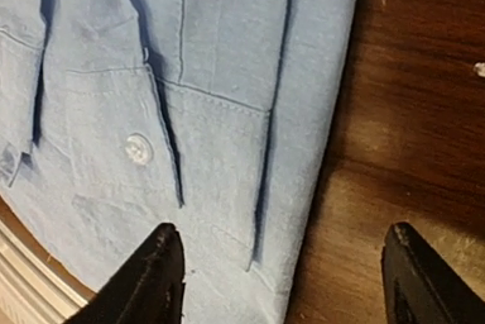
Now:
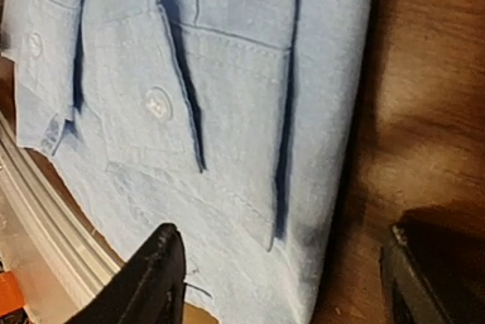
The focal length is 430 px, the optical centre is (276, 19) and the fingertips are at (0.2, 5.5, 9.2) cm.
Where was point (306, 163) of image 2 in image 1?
[283, 201]
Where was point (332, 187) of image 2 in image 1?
[304, 219]
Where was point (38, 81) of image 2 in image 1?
out of view
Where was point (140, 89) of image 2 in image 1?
[120, 134]
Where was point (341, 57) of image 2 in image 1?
[317, 121]
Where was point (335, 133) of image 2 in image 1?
[309, 178]
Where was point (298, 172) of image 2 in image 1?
[275, 207]
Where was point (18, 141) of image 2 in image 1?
out of view
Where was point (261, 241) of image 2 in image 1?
[240, 263]
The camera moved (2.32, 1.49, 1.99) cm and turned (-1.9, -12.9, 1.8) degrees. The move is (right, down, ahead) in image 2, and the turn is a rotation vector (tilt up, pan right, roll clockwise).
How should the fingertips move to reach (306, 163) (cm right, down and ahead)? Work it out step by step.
In image 1: (283, 201)
Lens distortion: noticeable, but triangulation still works here
With the camera's turn undone = (283, 201) rotated by (1.9, 12.9, -1.8) degrees = (387, 188)
Shift in x = 387 - 306 = 81 px
Pixels from centre = 387 - 276 = 111 px
Depth = (focal length * move right - pixels from centre * move ahead) / shift = (430 * 2.32 - 111 * 1.99) / 81 = (997.6 - 220.89) / 81 = 776.71 / 81 = 9.6 cm
Right of the camera: about 0.7 cm
Down from the camera: about 3.4 cm
Offset = (right, down, depth) - fingertips = (0.7, 3.4, 9.6) - (0.2, 5.5, 9.2) = (0.5, -2.1, 0.4) cm
Would closing now pinch that exact spot? maybe
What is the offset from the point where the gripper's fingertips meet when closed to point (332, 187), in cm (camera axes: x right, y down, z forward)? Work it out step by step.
In image 1: (304, 219)
Lens distortion: noticeable, but triangulation still works here
With the camera's turn undone = (304, 219) rotated by (1.9, 12.9, -1.8) degrees = (410, 207)
Shift in x = 410 - 332 = 78 px
Pixels from centre = 410 - 276 = 134 px
Depth = (focal length * move right - pixels from centre * move ahead) / shift = (430 * 2.32 - 134 * 1.99) / 78 = (997.6 - 266.66) / 78 = 730.94 / 78 = 9.4 cm
Right of the camera: about 1.3 cm
Down from the camera: about 3.9 cm
Offset = (right, down, depth) - fingertips = (1.3, 3.9, 9.4) - (0.2, 5.5, 9.2) = (1.1, -1.6, 0.2) cm
Would closing now pinch that exact spot? maybe
